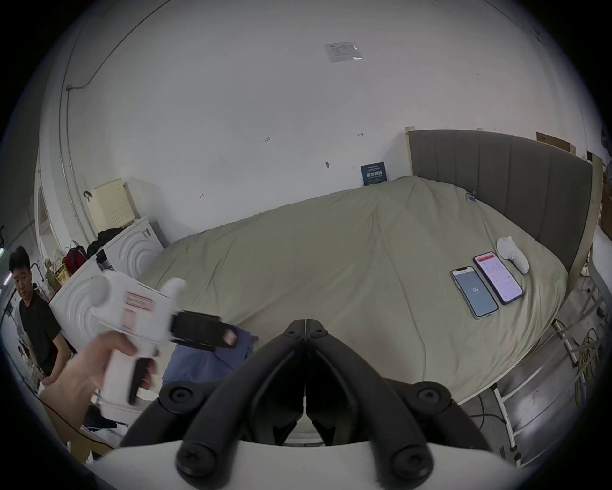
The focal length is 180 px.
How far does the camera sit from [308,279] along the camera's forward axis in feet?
1.577

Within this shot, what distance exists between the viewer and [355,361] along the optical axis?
2.53 inches

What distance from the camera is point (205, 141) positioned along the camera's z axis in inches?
40.82

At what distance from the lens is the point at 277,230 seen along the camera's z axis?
0.836 metres

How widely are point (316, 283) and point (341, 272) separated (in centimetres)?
7.2

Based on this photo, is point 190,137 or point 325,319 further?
point 190,137

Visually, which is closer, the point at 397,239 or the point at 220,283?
the point at 397,239

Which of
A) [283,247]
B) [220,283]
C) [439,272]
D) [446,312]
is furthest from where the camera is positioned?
[283,247]

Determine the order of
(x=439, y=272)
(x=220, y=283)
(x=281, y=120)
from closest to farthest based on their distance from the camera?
(x=439, y=272), (x=220, y=283), (x=281, y=120)

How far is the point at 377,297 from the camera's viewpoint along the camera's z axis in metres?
0.367

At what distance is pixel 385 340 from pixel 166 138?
176.7cm

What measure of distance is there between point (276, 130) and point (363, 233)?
920 mm

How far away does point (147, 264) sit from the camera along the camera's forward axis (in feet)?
3.637

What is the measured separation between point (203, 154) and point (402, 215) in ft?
4.361

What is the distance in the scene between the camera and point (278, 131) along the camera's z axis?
1027mm

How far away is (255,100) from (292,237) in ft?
3.217

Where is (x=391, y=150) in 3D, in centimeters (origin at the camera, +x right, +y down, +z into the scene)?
(59.2, -66.1, 105.6)

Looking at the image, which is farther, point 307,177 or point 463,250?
point 307,177

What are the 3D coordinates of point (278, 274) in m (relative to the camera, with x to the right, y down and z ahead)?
(-0.083, 0.087, 0.537)

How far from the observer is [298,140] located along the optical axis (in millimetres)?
1060

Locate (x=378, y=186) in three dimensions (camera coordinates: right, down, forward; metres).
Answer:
(0.446, -0.364, 1.020)

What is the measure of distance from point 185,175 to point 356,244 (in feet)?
4.514

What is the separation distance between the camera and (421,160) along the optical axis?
0.867 metres
